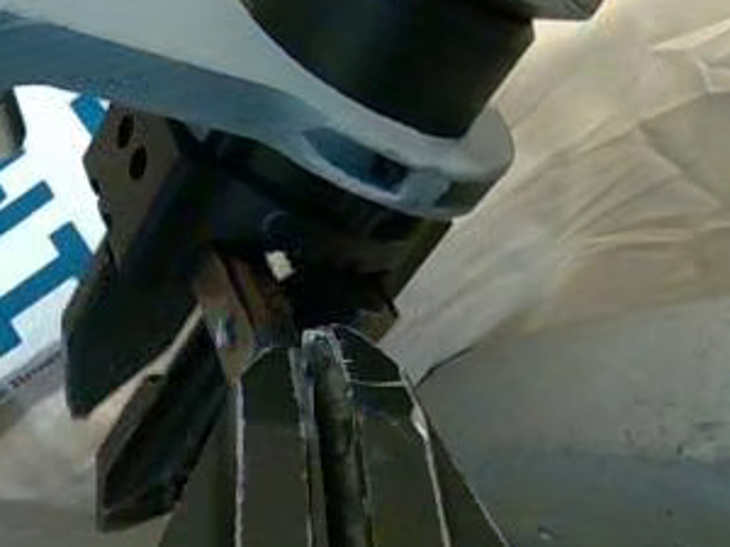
What's the 3D distance point (607, 66) to point (641, 40) in inches? Answer in JSON. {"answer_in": 0.6}
What is the depth value of point (137, 506) in inches? Answer in JSON. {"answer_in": 8.5}
In three-dimensional space, how far apart are point (650, 416) and point (35, 387) in inches? Answer in JSON. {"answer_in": 6.9}
Please tell me the depth of point (616, 446) as seen from the camera. (Unit: inches) Answer in JSON. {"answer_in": 10.8}
Could you tell me how far apart point (616, 446) and point (497, 378) really are in inches? Answer in JSON. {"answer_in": 2.2}
